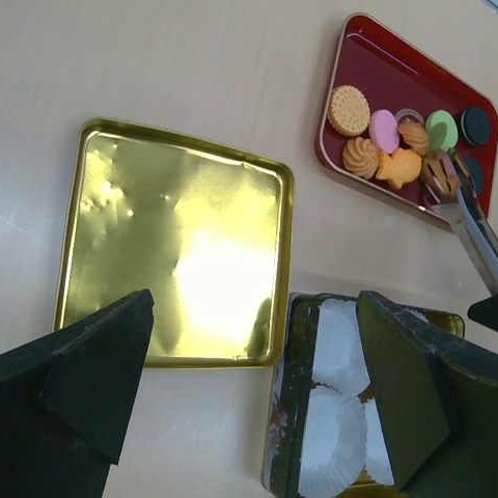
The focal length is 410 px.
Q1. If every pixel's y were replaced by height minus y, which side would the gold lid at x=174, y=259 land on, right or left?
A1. left

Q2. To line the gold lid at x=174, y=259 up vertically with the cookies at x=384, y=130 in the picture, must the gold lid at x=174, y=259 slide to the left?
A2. no

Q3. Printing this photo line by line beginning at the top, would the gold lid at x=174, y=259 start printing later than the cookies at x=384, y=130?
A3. yes

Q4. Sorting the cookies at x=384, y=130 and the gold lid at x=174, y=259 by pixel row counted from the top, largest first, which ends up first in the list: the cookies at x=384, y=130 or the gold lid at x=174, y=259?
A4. the gold lid

